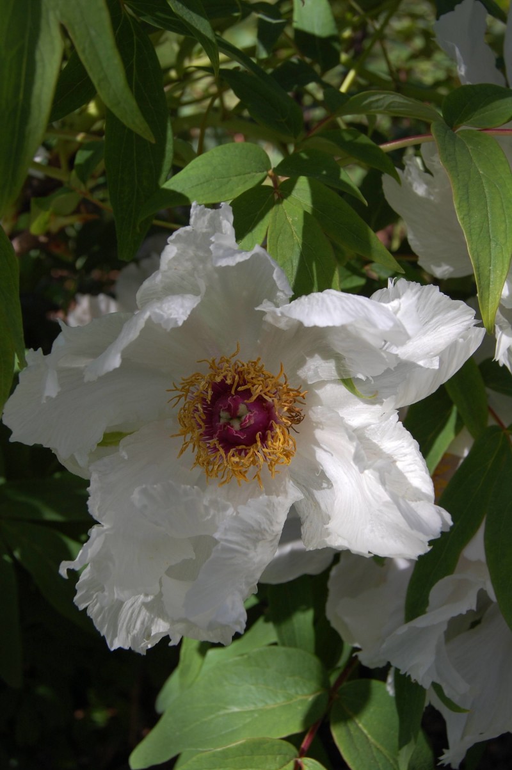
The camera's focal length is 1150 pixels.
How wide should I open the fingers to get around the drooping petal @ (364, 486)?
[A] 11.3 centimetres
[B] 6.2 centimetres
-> [B]
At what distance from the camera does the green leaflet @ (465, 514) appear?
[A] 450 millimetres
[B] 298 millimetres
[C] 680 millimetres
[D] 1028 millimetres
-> [A]
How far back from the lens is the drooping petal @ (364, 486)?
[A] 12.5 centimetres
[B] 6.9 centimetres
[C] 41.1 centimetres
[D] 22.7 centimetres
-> [C]
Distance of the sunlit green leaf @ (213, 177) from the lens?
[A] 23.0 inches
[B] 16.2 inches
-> [B]
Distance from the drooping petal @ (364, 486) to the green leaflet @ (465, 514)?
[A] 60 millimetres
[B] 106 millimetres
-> [A]
